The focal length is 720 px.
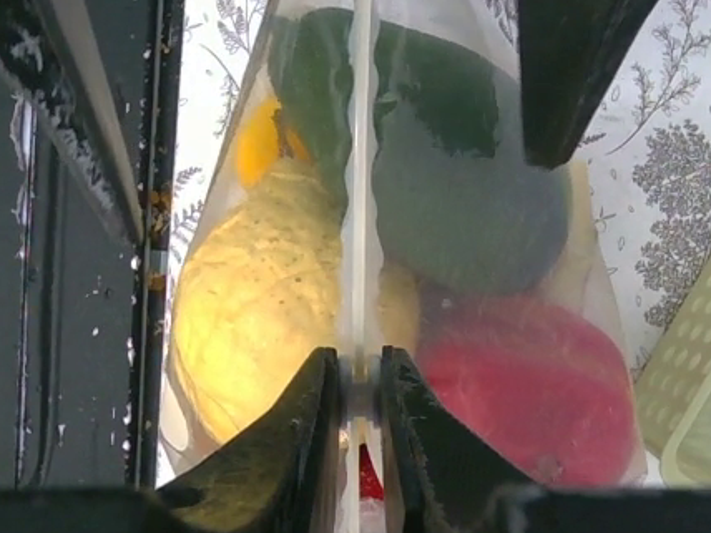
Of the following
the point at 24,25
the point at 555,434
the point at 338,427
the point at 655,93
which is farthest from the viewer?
the point at 655,93

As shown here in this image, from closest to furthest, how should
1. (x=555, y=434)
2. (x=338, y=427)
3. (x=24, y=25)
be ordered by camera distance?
(x=24, y=25) → (x=338, y=427) → (x=555, y=434)

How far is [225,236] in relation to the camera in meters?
0.191

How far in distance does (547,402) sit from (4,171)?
1.080 feet

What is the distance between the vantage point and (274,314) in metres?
0.177

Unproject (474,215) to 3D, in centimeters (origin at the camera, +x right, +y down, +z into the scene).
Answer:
(3.1, -1.3, 18.7)

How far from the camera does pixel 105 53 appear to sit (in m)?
0.392

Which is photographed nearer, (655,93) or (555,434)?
(555,434)

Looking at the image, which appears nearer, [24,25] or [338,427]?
[24,25]

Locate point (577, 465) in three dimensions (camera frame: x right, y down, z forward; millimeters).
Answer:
(57, 51, 182)

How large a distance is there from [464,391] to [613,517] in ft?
0.471

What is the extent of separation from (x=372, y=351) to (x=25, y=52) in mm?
82

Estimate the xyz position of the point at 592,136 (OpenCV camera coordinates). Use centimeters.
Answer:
(13.0, -7.1, 39.2)

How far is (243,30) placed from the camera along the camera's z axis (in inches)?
15.44

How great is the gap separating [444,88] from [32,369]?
11.99 inches

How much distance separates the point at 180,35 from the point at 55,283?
151 mm

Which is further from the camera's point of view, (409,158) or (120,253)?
(120,253)

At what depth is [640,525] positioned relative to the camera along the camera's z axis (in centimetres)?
3.2

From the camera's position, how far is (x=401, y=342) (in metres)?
0.174

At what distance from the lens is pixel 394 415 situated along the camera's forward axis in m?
0.112

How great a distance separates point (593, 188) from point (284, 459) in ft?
1.123

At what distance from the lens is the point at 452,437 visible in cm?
9.4

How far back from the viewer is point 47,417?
0.394 metres
